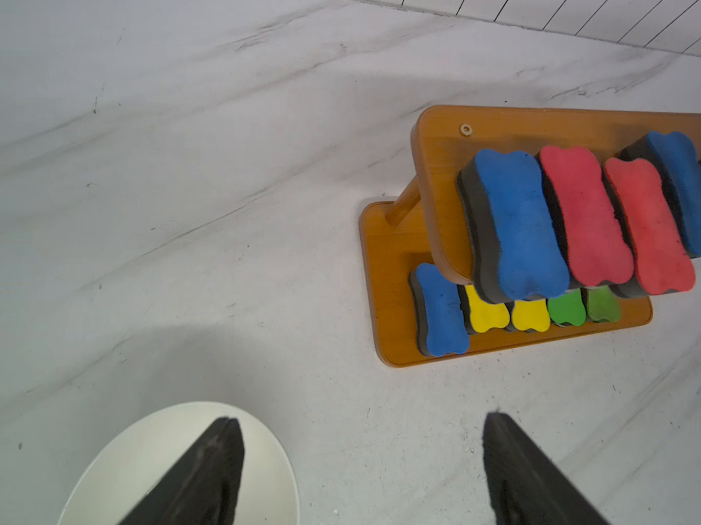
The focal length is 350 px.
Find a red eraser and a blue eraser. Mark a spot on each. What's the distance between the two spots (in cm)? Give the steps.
Red eraser: pixel (599, 255), depth ≈ 17.0 cm
Blue eraser: pixel (441, 335), depth ≈ 27.8 cm
Difference in the image plane ≈ 8.2 cm
Depth difference = 27.8 − 17.0 = 10.8 cm
Straight-line distance = √(difference in the image plane² + depth difference²) = √(8.2² + 10.8²) = 13.6 cm
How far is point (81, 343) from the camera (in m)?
0.248
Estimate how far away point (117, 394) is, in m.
0.244
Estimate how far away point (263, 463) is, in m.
0.215
